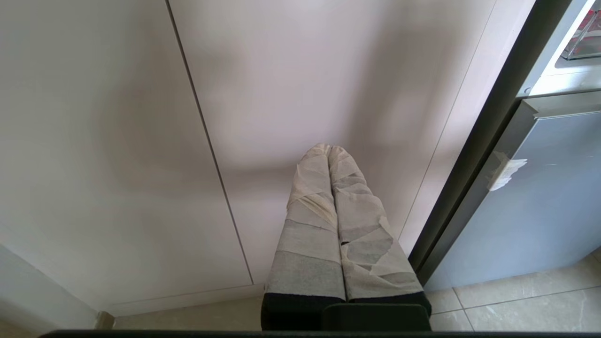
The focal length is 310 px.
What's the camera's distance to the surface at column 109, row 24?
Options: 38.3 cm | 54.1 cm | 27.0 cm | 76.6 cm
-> 38.3 cm
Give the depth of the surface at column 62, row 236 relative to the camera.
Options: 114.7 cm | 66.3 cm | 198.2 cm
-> 66.3 cm
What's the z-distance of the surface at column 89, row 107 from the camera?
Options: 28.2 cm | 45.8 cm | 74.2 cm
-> 45.8 cm
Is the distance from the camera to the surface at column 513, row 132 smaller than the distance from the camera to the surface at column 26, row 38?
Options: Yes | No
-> No
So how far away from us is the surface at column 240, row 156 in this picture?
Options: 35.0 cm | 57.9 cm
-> 57.9 cm
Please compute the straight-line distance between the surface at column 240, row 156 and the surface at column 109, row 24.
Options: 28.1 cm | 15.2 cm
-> 28.1 cm
